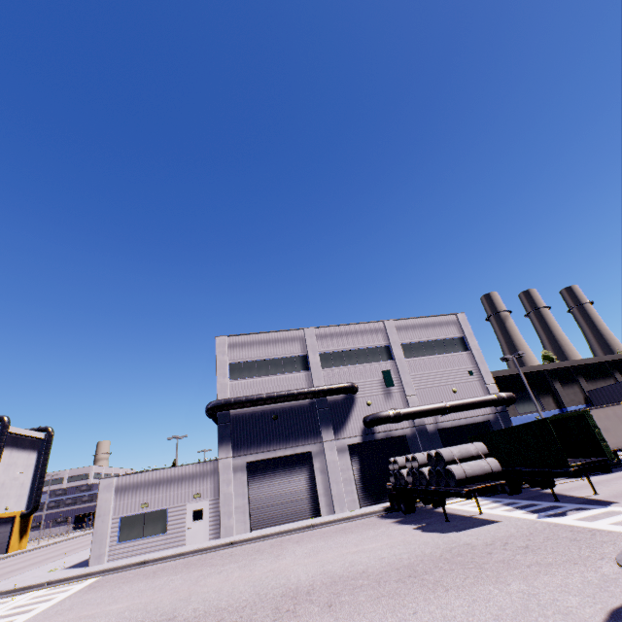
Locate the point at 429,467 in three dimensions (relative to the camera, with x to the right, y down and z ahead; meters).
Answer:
(5.99, 7.97, 15.79)

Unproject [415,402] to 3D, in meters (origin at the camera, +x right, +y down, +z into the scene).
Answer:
(9.11, 8.01, 27.12)

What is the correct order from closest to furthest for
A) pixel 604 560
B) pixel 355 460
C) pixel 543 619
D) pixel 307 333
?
pixel 543 619 → pixel 604 560 → pixel 355 460 → pixel 307 333

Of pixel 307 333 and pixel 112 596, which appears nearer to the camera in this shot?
pixel 112 596

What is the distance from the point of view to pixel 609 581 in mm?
6816

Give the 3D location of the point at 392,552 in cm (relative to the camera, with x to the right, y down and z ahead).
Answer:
(309, 921, 1186)

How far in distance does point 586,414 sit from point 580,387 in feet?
121

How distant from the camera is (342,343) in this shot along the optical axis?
29203 mm

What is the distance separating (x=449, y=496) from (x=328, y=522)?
29.2 ft

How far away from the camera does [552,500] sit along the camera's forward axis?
1565 cm

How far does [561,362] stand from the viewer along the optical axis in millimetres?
42094

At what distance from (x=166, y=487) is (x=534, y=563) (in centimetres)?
2206

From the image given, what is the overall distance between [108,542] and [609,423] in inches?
1355

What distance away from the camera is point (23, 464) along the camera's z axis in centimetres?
4719

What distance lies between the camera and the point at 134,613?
34.0 ft

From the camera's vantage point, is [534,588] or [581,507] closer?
[534,588]

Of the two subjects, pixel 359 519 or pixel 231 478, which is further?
pixel 231 478

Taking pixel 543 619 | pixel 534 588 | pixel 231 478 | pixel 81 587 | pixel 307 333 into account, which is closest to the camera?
pixel 543 619

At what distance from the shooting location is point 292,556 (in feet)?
46.1

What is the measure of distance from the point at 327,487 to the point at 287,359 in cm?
1058

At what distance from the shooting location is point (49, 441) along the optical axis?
50469mm

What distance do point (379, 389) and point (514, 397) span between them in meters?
11.9

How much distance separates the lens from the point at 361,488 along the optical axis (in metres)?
23.9
